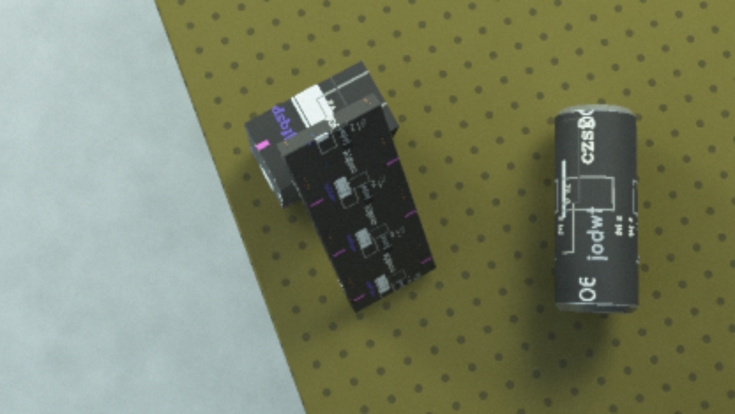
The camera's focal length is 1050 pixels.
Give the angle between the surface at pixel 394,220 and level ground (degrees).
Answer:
54°
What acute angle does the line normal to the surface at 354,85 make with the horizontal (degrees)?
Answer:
90°
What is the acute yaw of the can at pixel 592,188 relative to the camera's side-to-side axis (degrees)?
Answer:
88°
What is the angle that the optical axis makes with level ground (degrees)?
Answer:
83°
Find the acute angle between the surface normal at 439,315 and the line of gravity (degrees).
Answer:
0°
